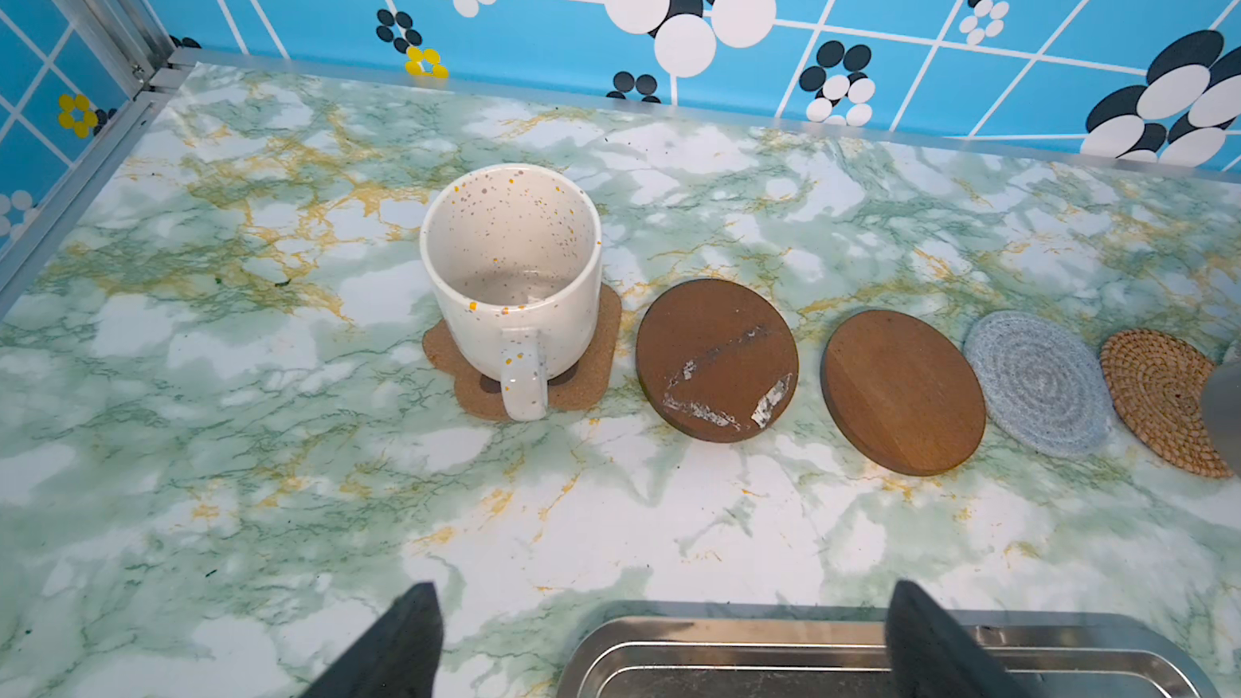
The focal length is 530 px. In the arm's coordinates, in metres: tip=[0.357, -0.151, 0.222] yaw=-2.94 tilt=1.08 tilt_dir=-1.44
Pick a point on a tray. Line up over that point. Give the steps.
Tray: at (691, 631)
Going straight down, the gripper lands at: (599, 670)
Offset right in the image ≈ 0.045 m
Offset up in the image ≈ 0.015 m
Image right, in the arm's axes = (cos(yaw), sin(yaw)) = (cos(-2.94), sin(-2.94)) = (-0.980, -0.200)
Image up, in the arm's axes = (-sin(yaw), cos(yaw)) = (0.200, -0.980)
Move = offset right * image right + offset up * image up = 0.045 * (-0.980, -0.200) + 0.015 * (0.200, -0.980) = (-0.041, -0.024) m
Goal = tip + move = (0.357, -0.151) + (-0.041, -0.024) = (0.316, -0.175) m
Length of the move = sqrt((-0.041)^2 + (-0.024)^2) = 0.048 m
Already lined up (within 0.02 m)? 0.048 >= 0.02, so no
